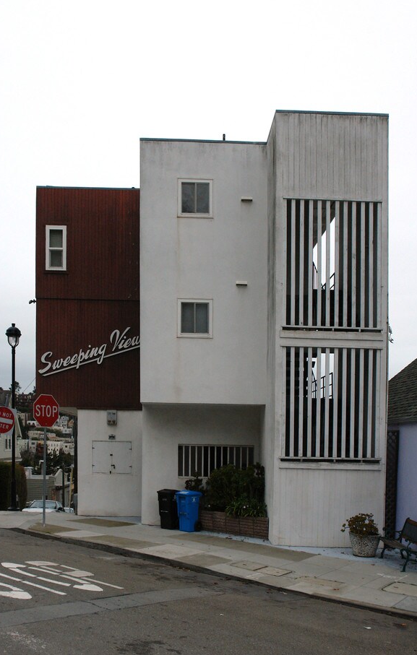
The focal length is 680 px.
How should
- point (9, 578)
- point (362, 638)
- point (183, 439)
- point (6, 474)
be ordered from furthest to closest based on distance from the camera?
point (6, 474) → point (183, 439) → point (9, 578) → point (362, 638)

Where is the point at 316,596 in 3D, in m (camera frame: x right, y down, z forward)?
(1.55, 3.87, 9.86)

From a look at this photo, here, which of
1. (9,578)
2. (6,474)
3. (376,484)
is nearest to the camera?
(9,578)

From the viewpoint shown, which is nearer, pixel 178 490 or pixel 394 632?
pixel 394 632

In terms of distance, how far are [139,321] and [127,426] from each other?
9.59 feet

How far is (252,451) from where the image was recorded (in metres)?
16.9

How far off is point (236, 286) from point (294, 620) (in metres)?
8.82

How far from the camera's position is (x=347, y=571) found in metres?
11.6

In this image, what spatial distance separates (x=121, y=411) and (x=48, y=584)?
9.10 m

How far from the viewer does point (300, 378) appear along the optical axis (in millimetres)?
14169

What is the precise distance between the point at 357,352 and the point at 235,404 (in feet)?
10.2

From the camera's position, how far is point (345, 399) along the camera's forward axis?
14.0 metres

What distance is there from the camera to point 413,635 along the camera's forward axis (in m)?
8.09

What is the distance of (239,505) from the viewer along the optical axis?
14974 mm

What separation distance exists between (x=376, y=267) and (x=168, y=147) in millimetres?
5670

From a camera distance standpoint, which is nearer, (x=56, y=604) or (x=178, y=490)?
(x=56, y=604)

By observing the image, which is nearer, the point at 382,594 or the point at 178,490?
the point at 382,594

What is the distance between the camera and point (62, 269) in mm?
18278

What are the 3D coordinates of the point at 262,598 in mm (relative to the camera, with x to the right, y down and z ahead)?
(766, 3831, 9684)

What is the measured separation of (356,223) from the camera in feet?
47.4

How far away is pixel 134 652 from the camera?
6576 mm

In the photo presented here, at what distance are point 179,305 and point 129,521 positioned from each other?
573 cm

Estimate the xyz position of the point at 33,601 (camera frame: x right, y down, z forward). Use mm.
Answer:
(-2111, 3305, 8249)
